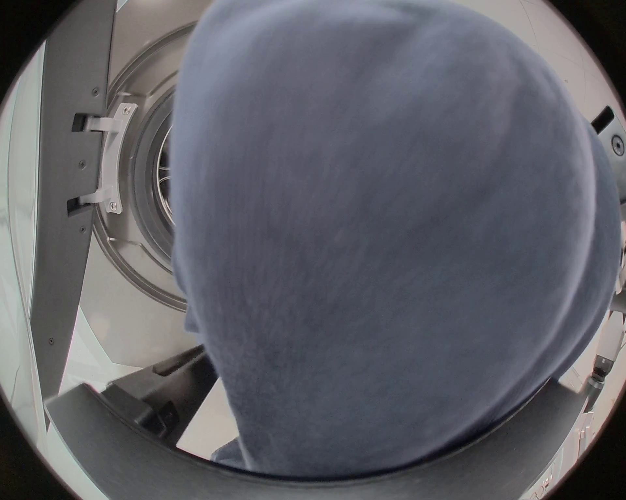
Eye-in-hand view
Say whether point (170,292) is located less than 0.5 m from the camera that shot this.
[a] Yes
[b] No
a
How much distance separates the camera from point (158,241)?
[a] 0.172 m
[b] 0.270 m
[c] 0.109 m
a
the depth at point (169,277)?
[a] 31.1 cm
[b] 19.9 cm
b
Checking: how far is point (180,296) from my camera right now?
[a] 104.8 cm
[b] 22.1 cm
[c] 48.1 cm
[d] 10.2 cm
b
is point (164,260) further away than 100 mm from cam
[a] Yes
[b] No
a
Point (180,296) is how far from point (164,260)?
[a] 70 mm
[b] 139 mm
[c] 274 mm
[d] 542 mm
a
